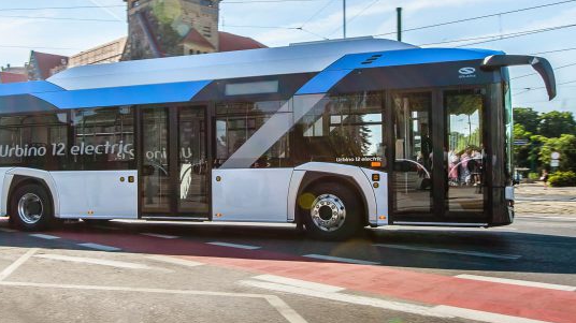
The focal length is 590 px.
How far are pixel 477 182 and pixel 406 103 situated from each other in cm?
161

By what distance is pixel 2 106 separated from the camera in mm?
12138

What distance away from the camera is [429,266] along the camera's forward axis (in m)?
7.61

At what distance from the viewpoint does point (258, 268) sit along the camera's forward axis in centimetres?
753

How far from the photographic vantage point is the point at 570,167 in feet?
204

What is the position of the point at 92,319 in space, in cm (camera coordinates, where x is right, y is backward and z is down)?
(-169, -511, 136)

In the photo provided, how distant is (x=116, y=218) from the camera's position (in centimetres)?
1129

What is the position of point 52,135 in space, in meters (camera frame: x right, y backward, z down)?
(-4.81, -11.75, -0.52)

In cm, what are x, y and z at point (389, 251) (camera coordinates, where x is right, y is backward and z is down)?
(146, -884, 130)

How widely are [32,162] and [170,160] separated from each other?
3254 millimetres

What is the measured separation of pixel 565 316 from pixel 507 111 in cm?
496

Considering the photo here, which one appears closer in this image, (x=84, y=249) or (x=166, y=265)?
(x=166, y=265)

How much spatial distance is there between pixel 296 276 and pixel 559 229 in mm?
7368

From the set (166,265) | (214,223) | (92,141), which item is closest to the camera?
(166,265)

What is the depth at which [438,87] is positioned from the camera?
9346mm

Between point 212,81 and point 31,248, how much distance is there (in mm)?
4168

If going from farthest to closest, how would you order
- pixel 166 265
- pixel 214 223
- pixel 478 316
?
1. pixel 214 223
2. pixel 166 265
3. pixel 478 316

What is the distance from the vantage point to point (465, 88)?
9247mm

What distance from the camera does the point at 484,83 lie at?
30.1 feet

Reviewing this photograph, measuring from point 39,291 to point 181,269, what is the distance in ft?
5.94

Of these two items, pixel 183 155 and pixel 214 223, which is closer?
pixel 183 155

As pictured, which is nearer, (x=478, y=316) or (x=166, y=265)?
(x=478, y=316)

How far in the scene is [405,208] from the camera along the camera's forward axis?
942 centimetres
